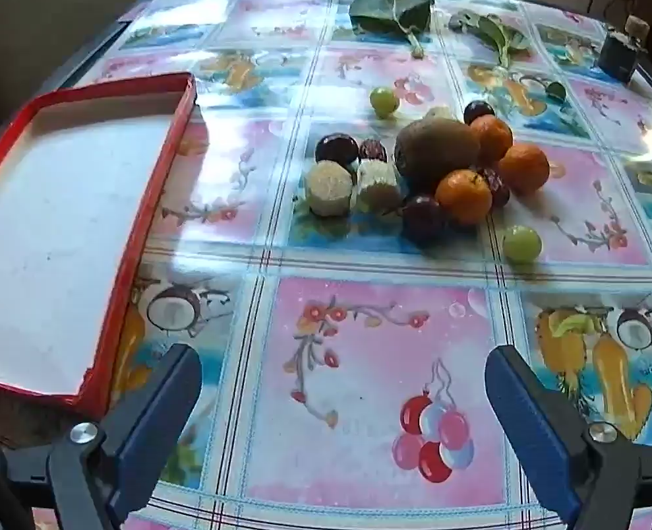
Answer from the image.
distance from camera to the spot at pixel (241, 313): 22.0 cm
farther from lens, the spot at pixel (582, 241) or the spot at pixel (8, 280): the spot at pixel (582, 241)
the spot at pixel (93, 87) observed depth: 34.1 cm
